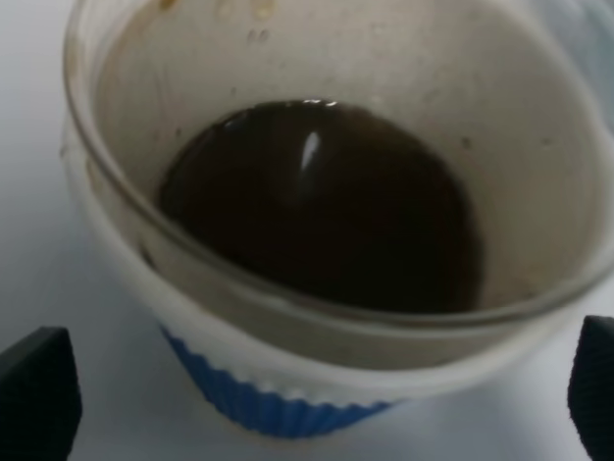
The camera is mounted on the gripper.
**Can you tell how far the spot at (194, 413) is from the camera, in millimetres?**
120 millimeters

**Check whether the spot at (12, 375) lies at a greater depth than the spot at (61, 184).**
no

**Order the spot at (28, 51) and the spot at (71, 399) by distance to the camera: which is closest?**
the spot at (71, 399)

**I want to know how far the spot at (191, 384) is from the camera. I need it in millimetres.**
123 millimeters

**Estimate depth: the spot at (93, 394). I need it in millimetres.**
118 millimeters

